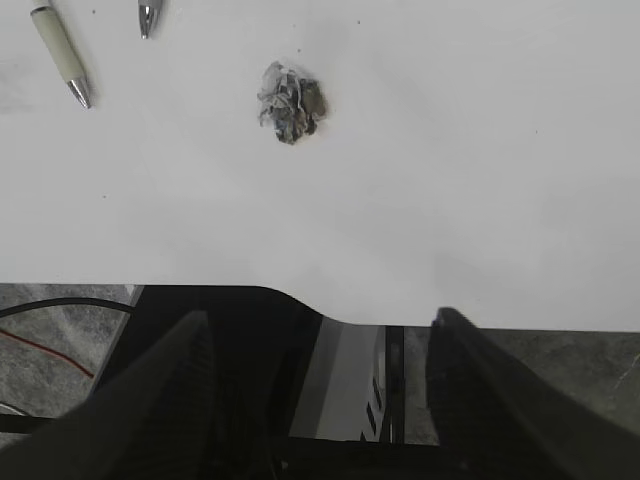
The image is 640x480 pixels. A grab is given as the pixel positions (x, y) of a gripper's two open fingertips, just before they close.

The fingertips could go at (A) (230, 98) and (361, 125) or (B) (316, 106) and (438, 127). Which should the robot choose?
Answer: A

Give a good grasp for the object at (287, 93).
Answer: [[253, 97], [340, 117]]

